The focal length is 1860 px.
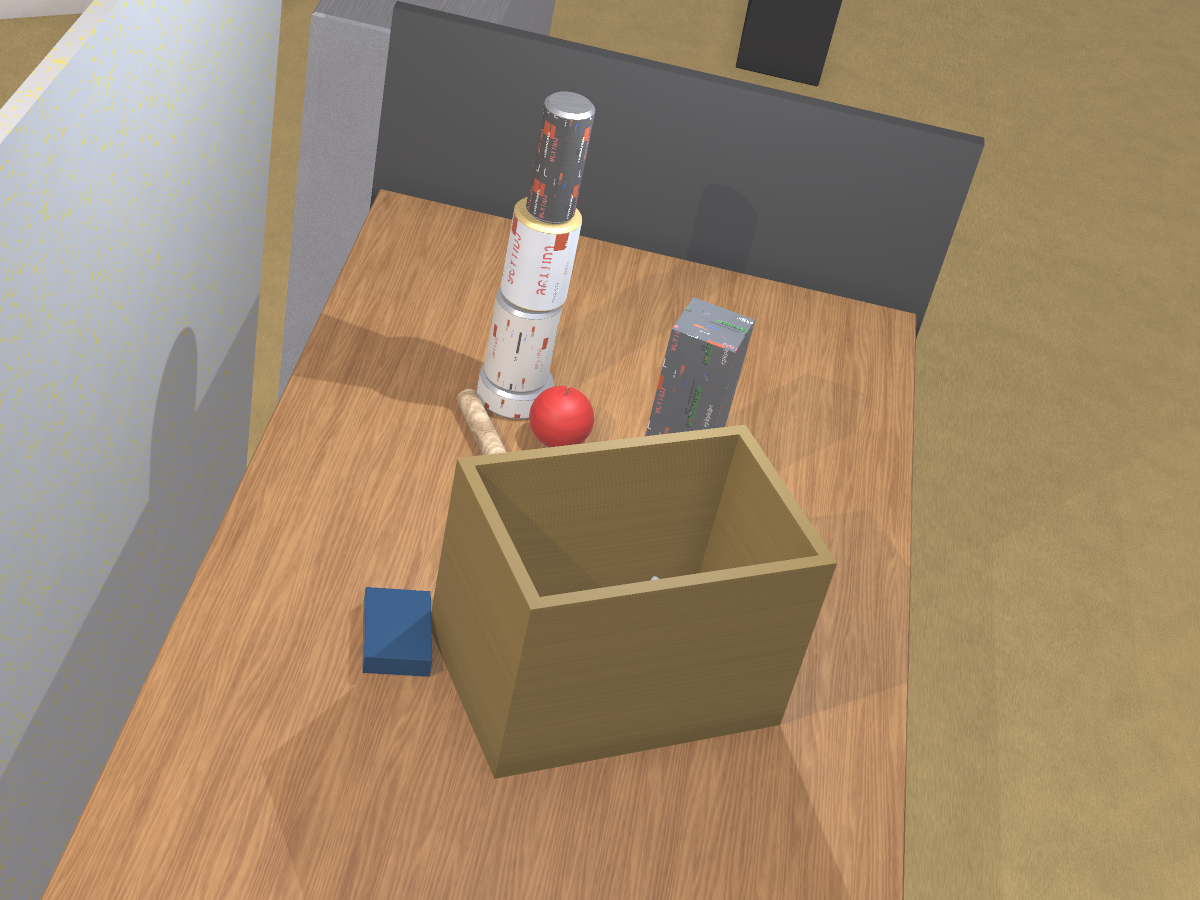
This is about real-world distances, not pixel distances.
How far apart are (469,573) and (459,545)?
0.106ft

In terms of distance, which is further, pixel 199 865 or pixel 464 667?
pixel 464 667

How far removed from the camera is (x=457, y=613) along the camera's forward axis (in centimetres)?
176.1

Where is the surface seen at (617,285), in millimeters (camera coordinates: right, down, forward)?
(22, -210, 2375)

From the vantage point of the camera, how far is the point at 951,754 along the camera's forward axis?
9.027ft

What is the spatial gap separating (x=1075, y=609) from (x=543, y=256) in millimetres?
1433

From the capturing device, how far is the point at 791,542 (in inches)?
68.61

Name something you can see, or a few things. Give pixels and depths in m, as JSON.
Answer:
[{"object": "can", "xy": [539, 260], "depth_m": 1.997}]

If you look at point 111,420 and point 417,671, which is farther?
point 111,420

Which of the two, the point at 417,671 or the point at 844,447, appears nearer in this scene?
the point at 417,671

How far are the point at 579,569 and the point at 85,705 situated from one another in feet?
2.230

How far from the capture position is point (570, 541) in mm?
1826

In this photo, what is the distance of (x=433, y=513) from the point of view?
197.9cm

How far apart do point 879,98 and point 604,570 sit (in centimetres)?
271.8

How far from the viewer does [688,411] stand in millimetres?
1976

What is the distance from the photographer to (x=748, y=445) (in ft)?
5.921

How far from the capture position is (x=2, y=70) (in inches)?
147.65

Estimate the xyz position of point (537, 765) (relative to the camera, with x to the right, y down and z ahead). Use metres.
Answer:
(-0.058, 0.292, 1.725)
